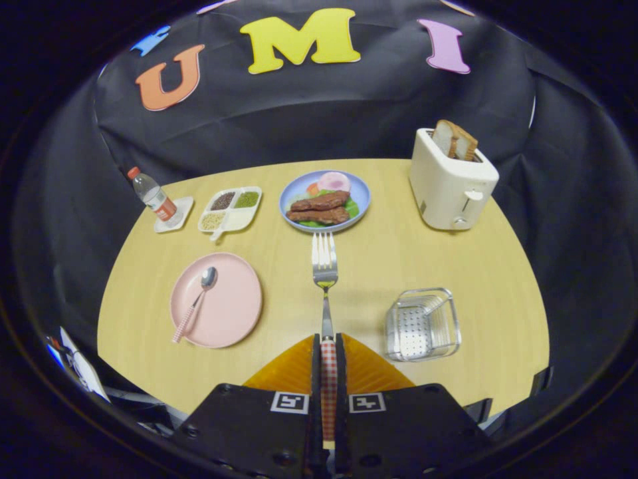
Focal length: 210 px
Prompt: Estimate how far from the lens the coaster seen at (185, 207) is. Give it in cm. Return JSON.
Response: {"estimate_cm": 56.1}

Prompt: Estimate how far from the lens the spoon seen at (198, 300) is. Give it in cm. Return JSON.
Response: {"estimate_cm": 36.5}

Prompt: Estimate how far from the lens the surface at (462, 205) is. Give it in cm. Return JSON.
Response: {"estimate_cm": 33.6}

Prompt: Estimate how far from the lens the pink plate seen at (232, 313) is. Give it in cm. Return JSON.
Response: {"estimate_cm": 34.4}

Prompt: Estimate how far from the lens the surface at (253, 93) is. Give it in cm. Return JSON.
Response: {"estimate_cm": 50.8}

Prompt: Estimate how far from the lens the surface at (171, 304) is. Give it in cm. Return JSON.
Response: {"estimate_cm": 33.7}

